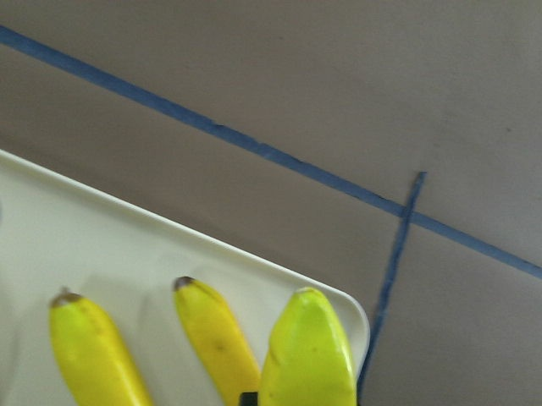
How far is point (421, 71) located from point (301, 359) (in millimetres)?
257

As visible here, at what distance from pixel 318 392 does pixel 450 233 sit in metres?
0.22

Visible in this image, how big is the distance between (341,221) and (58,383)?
0.704 feet

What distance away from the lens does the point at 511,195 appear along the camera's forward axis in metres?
0.35

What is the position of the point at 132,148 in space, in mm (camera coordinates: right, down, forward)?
(-89, -36, 251)

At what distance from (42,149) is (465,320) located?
0.35 m

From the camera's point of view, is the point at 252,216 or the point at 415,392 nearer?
the point at 252,216

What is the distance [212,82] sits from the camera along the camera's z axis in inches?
10.53

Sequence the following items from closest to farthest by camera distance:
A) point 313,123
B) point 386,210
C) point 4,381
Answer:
point 4,381 < point 313,123 < point 386,210

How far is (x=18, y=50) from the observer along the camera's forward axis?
0.23 m

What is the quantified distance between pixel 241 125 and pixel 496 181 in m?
0.23

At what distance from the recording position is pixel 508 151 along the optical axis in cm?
35.3

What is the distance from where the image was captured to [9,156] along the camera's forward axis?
0.728 feet

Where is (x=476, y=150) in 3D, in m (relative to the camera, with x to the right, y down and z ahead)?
(0.177, -0.048, 0.341)

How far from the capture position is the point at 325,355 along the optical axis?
0.17m

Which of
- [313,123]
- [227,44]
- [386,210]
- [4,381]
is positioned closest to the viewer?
[4,381]

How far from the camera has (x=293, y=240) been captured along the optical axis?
28.6cm

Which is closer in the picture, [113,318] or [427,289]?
[113,318]

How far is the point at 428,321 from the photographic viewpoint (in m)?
0.33

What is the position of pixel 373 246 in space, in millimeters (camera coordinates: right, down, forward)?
(80, 32, 308)

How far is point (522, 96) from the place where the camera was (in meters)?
0.36

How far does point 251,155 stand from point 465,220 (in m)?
0.20
